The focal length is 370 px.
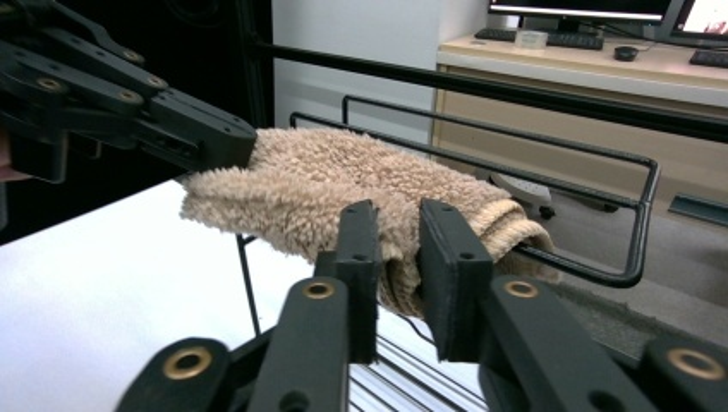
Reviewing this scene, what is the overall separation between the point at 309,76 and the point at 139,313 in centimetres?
146.1

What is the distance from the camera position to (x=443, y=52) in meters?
1.299

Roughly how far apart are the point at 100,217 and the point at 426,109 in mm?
1143

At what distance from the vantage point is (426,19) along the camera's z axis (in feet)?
4.203

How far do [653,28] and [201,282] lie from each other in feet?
5.370

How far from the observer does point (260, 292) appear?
0.461 m

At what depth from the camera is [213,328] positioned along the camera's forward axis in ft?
1.358

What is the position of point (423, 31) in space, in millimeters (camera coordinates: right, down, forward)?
(210, -611, 1305)

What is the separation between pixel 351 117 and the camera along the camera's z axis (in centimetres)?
168.0

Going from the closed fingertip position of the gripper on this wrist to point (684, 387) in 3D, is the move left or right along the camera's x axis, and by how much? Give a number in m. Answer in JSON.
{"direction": "right", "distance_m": 0.033}

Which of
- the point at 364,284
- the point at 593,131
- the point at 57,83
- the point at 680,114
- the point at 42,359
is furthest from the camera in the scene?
the point at 593,131

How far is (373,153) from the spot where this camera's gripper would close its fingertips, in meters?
0.032

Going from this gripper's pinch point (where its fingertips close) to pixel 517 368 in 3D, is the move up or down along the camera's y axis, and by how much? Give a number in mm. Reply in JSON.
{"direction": "down", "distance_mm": 19}

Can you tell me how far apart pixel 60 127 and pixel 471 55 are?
4.277 feet

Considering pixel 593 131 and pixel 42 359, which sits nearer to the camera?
pixel 42 359

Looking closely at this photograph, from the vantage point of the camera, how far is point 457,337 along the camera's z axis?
0.078 m

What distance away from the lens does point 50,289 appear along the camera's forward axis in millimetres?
461

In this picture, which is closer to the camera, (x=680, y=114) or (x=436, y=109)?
(x=680, y=114)

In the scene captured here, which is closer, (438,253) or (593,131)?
(438,253)

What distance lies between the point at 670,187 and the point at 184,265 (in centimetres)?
131.9

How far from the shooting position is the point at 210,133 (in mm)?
152

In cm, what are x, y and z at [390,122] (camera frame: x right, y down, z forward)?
(11.5, -35.0, 157.5)

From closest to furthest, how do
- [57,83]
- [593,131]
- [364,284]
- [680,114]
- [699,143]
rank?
[364,284] → [57,83] → [680,114] → [699,143] → [593,131]

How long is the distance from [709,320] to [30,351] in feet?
5.623

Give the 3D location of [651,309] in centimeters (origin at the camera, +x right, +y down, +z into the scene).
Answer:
(97.5, 35.3, 125.2)

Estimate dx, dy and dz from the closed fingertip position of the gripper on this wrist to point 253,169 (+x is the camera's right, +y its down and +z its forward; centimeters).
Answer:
(-5.5, -2.2, 4.3)

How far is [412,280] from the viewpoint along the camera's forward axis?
0.093 meters
